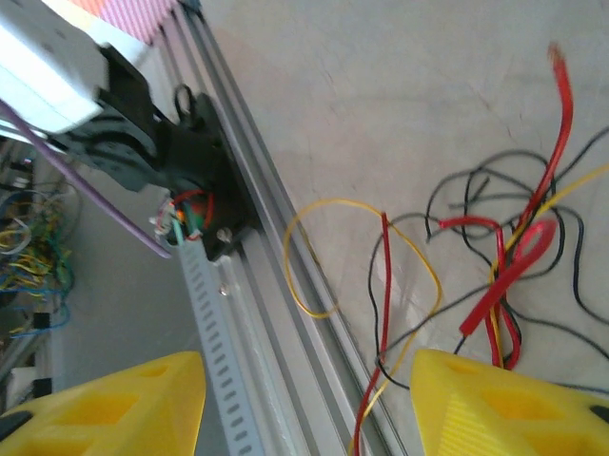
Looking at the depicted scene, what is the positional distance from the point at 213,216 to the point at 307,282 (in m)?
0.130

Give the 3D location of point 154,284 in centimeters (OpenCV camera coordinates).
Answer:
(-17.0, 6.4, 43.5)

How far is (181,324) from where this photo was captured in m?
0.385

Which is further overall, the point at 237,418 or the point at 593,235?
the point at 237,418

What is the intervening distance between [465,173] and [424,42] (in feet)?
0.335

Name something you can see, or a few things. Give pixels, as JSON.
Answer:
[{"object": "red wire", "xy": [387, 290]}]

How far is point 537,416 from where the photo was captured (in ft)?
0.218

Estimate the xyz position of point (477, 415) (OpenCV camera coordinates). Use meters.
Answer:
(0.029, 0.031, 0.061)

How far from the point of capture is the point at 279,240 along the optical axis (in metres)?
0.312

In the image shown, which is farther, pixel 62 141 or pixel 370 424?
pixel 62 141

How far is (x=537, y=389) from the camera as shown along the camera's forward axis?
69 millimetres

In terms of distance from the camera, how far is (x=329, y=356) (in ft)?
0.843

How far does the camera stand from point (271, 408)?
282mm

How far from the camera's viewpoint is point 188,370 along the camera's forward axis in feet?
0.272

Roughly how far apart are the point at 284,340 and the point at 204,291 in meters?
0.118

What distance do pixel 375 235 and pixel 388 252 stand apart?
0.018m

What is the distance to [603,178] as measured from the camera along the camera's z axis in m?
0.177

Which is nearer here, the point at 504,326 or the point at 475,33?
the point at 504,326
